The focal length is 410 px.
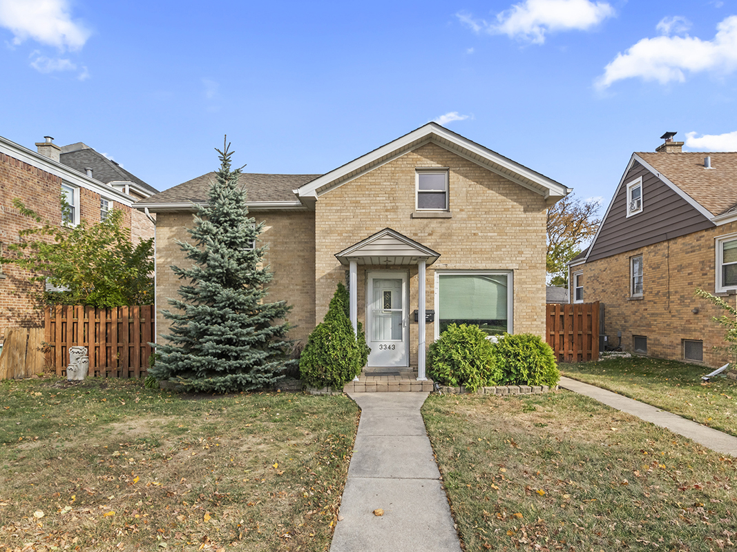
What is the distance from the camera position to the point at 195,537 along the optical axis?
11.3 feet

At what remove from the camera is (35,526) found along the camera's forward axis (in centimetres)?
368

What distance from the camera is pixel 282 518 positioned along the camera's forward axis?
12.2 feet

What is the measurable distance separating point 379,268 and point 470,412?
4.17m

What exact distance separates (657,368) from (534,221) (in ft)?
20.1

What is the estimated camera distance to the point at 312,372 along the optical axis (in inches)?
341

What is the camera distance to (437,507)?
3.90m

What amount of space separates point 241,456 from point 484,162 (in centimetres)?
834

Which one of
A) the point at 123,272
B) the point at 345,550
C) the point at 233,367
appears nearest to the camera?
the point at 345,550

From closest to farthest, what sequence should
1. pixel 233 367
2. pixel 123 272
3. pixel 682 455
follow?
pixel 682 455 → pixel 233 367 → pixel 123 272

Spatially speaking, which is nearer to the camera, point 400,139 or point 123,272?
point 400,139

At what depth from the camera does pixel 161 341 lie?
11282 mm

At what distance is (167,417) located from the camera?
726 centimetres

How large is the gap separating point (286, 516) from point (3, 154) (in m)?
15.5

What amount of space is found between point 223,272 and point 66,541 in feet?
20.4

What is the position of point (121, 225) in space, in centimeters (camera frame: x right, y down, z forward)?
(-1136, -232, 1935)

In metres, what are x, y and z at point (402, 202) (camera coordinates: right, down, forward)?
(0.85, -1.83, 10.20)

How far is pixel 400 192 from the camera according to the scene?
33.5 ft

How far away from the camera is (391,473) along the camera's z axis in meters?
4.69

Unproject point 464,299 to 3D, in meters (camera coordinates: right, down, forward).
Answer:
(2.36, 0.56, 10.05)

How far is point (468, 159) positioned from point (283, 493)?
857cm

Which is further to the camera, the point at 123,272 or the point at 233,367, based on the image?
the point at 123,272
